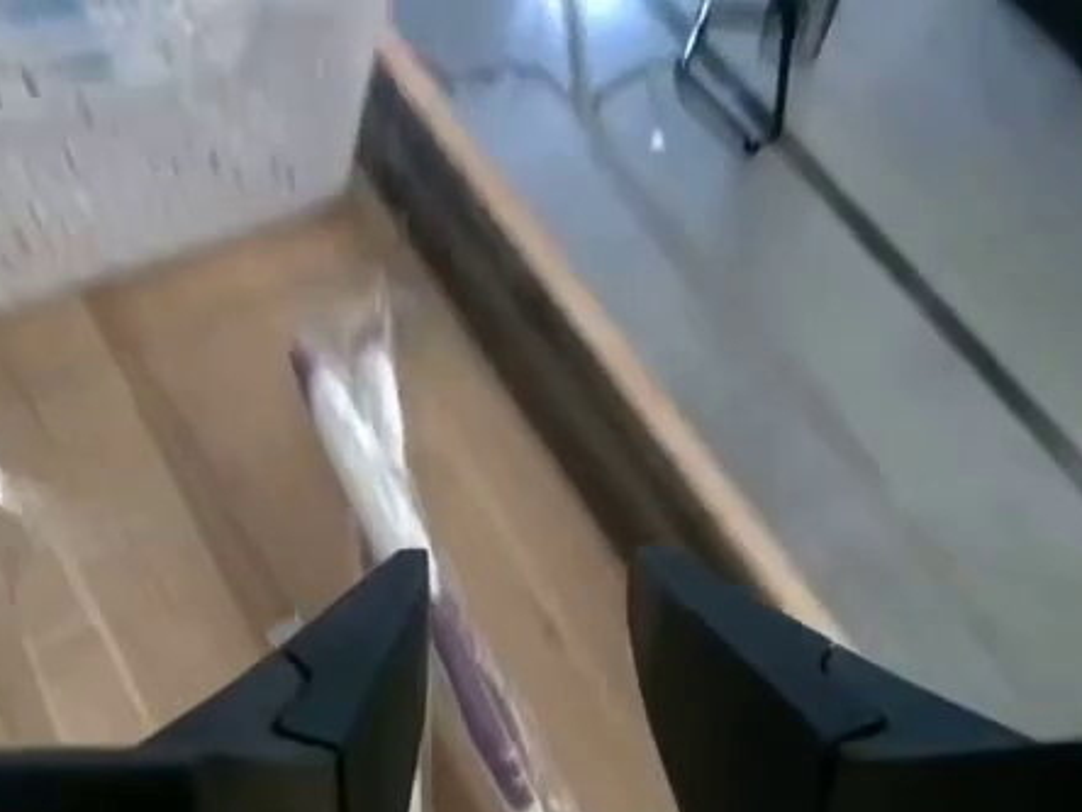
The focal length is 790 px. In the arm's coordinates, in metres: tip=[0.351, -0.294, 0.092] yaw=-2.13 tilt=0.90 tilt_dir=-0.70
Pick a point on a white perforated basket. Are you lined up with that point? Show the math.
White perforated basket: pixel (47, 137)
Going straight down, the gripper lands at: (450, 699)
Offset right in the image: about -0.095 m
Offset up in the image: about 0.095 m
Image right, in the arm's axes = (cos(yaw), sin(yaw)) = (cos(-2.13), sin(-2.13)) = (-0.531, -0.848)
Image up, in the arm's axes = (-sin(yaw), cos(yaw)) = (0.848, -0.531)
Move = offset right * image right + offset up * image up = -0.095 * (-0.531, -0.848) + 0.095 * (0.848, -0.531) = (0.131, 0.030) m
Target = tip + move = (0.351, -0.294) + (0.131, 0.030) = (0.482, -0.264) m
Length of the move = sqrt(0.131^2 + 0.030^2) = 0.134 m
Lined up (within 0.02 m)? 0.134 >= 0.02, so no
